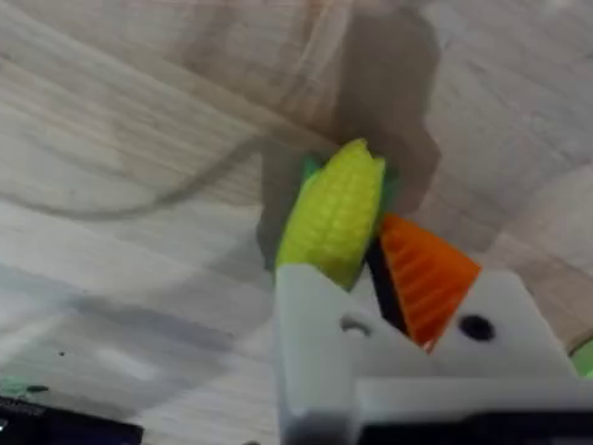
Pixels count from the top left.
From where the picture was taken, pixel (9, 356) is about 25 centimetres away.
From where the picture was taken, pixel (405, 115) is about 17 centimetres away.
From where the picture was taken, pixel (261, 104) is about 16 centimetres away.
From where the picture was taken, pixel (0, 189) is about 18 centimetres away.
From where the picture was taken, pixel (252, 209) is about 19 centimetres away.
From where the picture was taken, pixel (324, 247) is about 18 centimetres away.
